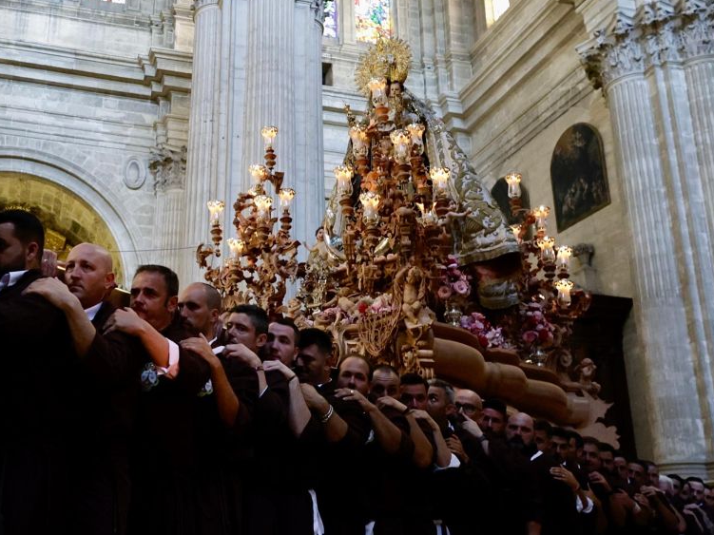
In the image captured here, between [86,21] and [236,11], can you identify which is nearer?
[236,11]

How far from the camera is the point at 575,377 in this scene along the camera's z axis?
40.1 ft

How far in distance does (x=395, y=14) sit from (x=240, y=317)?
62.9 ft

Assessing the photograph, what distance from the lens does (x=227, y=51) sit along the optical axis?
10.5 metres

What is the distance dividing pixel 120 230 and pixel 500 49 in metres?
9.47

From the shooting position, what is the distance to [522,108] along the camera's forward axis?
18.7 m

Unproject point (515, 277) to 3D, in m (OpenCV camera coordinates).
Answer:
(1.79, 0.12, 10.81)

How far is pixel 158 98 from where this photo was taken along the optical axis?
52.7ft

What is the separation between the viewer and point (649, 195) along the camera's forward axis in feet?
47.0

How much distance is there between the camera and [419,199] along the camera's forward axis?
7.97 metres

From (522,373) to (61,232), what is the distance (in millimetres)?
11342

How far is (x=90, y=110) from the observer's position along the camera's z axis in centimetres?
1561

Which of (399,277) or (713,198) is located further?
(713,198)

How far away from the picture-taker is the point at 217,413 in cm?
271

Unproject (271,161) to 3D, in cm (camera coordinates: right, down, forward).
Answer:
(-87, -104, 821)

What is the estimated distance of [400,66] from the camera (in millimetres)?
10041

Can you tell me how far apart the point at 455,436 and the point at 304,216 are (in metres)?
5.76

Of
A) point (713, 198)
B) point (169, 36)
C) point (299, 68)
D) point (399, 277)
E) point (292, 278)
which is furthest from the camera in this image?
point (169, 36)

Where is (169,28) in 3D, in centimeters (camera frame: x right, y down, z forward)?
(-381, -485, 1653)

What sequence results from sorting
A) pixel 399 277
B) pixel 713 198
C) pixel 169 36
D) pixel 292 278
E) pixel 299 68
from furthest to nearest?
pixel 169 36 → pixel 713 198 → pixel 299 68 → pixel 292 278 → pixel 399 277

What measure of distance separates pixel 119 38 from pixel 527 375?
11.4 metres

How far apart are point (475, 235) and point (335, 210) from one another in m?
1.77

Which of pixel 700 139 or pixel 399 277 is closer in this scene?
pixel 399 277
